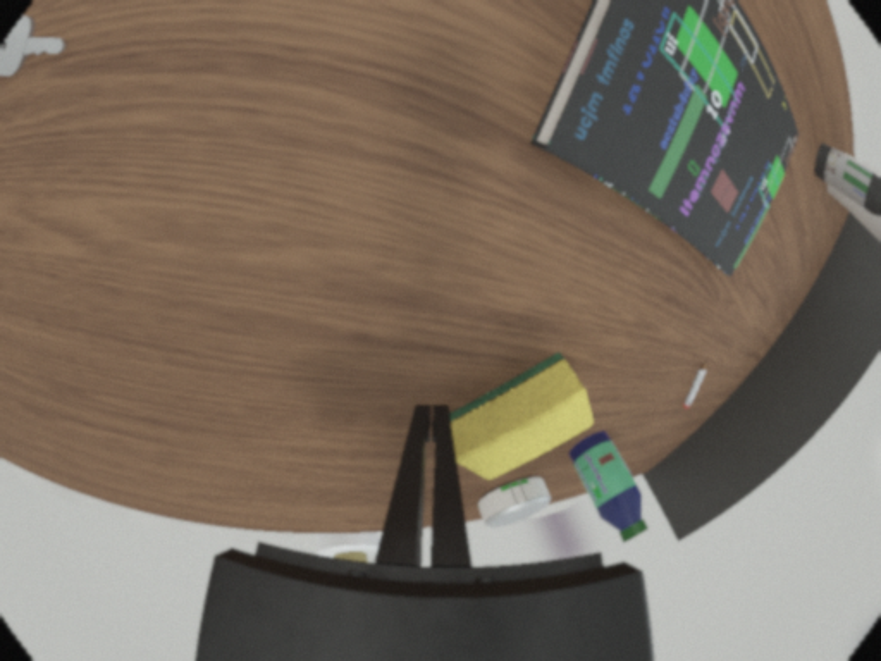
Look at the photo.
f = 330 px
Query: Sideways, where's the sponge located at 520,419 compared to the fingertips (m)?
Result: 0.050 right
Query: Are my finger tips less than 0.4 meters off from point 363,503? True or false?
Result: true
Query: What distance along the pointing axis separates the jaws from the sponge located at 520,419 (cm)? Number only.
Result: 2.3
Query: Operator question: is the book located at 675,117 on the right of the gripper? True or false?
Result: true
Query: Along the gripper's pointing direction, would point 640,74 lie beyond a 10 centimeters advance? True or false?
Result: false
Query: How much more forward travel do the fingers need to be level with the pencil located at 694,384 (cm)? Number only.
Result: 12.3
